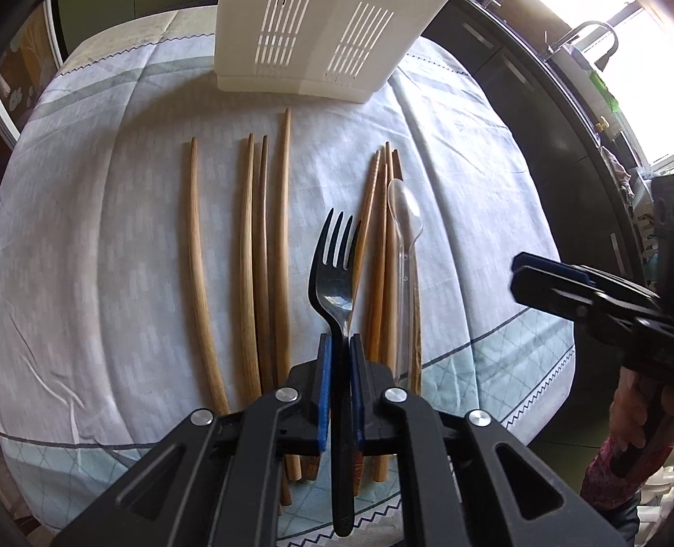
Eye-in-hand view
Can you see a black fork? (Y/N)
Answer: Y
